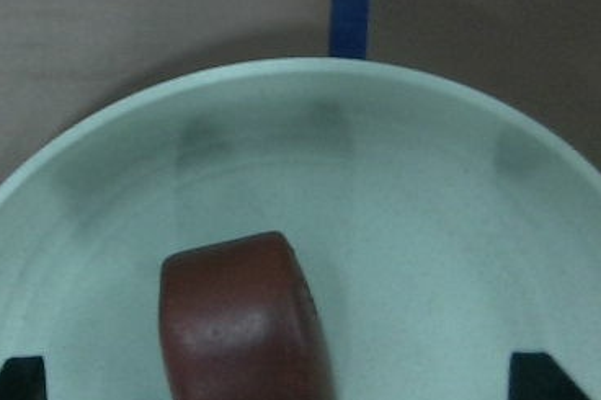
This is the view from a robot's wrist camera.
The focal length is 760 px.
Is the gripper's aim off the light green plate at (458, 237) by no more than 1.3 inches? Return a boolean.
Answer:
false
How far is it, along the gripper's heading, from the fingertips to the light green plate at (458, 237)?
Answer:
4.3 centimetres
